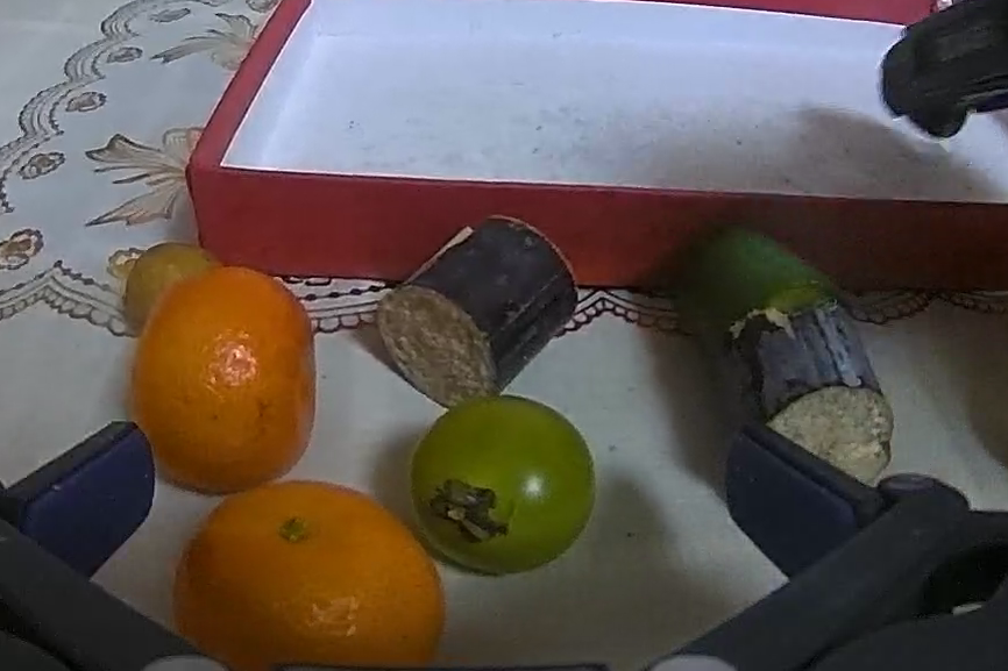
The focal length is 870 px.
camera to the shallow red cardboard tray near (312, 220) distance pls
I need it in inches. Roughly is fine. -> 9 inches.
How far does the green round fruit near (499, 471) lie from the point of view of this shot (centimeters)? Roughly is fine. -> 14 centimeters.
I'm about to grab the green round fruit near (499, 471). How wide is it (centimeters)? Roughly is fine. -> 3 centimeters.
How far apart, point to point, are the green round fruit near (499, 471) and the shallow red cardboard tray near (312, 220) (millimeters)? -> 97 millimeters.
